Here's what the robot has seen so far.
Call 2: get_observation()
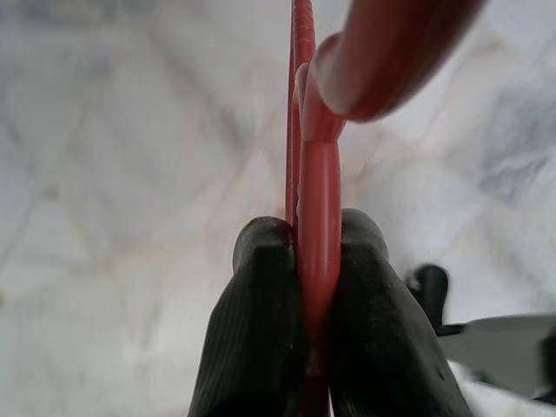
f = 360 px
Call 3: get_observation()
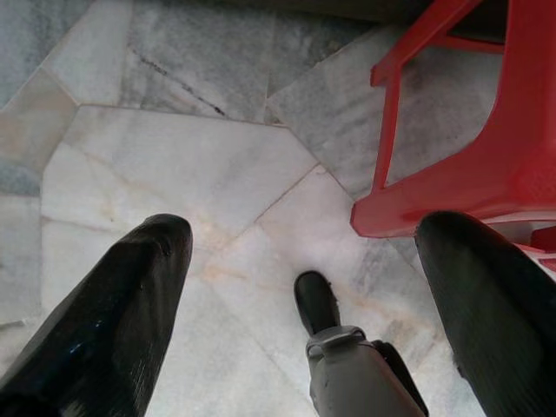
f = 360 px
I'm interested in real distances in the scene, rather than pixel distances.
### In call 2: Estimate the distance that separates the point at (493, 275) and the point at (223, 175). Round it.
That's roughly 52 cm.

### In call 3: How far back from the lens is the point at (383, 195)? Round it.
That's 53 cm.

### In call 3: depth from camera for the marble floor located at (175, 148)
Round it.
I'd estimate 68 cm.

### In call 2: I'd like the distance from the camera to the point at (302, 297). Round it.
Roughly 7 cm from the viewpoint.

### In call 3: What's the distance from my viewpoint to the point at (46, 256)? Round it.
It's about 68 cm away.

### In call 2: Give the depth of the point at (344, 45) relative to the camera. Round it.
Close to 7 cm.

